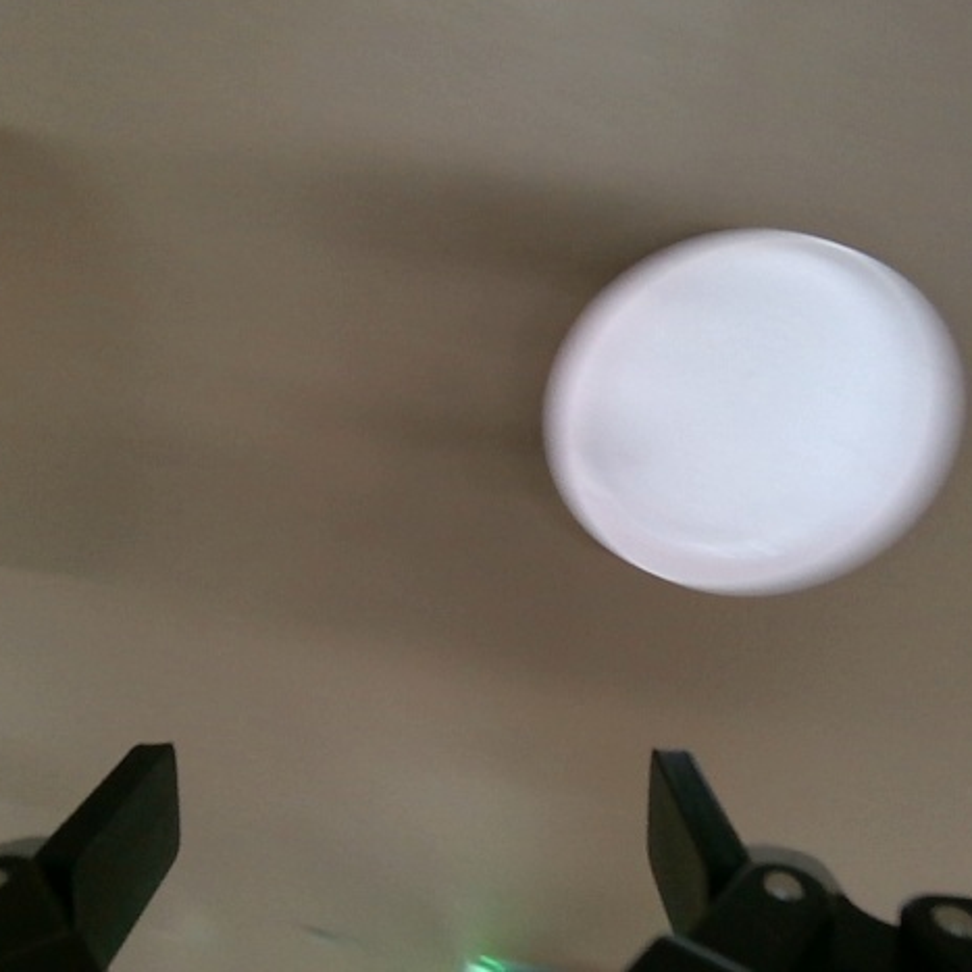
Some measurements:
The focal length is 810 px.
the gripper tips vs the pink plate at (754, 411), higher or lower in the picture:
Lower
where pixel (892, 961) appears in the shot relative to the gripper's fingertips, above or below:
Below
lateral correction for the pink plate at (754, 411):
Right: 15.5 cm
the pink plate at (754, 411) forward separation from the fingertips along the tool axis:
25.1 cm
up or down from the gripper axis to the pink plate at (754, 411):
Up
